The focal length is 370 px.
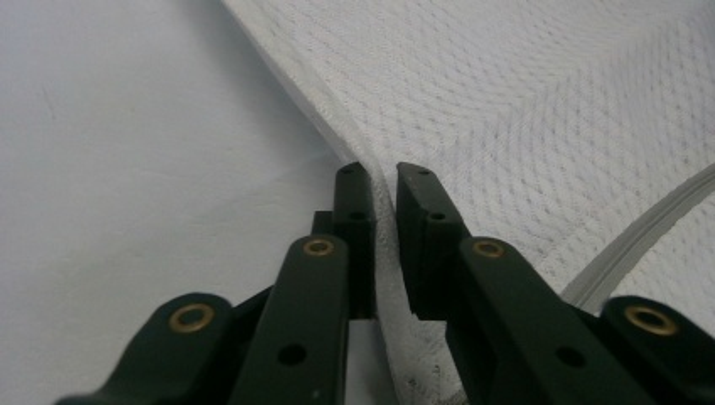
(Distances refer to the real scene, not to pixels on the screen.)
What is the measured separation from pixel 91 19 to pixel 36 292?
8.3 cm

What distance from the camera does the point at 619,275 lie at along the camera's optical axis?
12.4 cm

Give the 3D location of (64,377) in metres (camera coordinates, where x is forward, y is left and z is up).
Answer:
(0.083, 0.067, -0.040)

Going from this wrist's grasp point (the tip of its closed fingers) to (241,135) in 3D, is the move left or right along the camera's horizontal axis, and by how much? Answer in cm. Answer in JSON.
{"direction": "left", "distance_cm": 4.1}

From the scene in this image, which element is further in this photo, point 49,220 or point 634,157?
point 634,157

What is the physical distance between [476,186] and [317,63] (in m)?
0.066

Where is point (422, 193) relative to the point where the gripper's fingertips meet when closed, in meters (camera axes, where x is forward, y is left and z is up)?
(-0.021, -0.011, -0.002)

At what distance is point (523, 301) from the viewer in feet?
0.190

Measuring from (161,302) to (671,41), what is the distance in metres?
0.245

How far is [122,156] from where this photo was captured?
0.335ft

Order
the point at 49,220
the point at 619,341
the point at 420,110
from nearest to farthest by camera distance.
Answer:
the point at 619,341 < the point at 49,220 < the point at 420,110

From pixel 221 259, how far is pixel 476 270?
6.8 cm

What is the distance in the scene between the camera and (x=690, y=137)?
0.161 m

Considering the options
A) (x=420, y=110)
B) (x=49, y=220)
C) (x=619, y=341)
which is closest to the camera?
(x=619, y=341)

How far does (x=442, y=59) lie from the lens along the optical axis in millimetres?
136

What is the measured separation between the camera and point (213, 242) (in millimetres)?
101

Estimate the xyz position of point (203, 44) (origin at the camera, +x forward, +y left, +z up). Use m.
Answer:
(0.120, 0.051, 0.052)

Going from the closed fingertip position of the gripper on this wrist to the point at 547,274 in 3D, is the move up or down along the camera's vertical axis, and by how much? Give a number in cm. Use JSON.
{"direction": "down", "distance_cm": 2.7}

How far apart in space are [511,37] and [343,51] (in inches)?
3.04

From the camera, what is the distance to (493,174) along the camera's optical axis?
0.402 ft

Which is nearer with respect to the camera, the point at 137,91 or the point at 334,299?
the point at 334,299

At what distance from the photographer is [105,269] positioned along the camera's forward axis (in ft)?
0.302

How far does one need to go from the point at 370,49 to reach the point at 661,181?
0.128 metres

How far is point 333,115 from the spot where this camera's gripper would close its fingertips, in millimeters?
25

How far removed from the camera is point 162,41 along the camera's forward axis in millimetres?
117

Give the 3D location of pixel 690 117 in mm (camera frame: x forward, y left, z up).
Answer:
(165, -151, 39)
